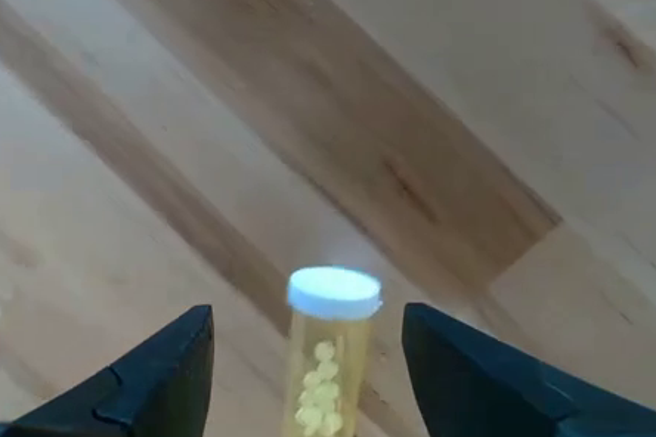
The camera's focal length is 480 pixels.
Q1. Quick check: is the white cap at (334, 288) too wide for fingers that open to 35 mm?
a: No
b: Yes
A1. a

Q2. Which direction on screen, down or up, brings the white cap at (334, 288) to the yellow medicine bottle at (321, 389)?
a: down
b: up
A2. a

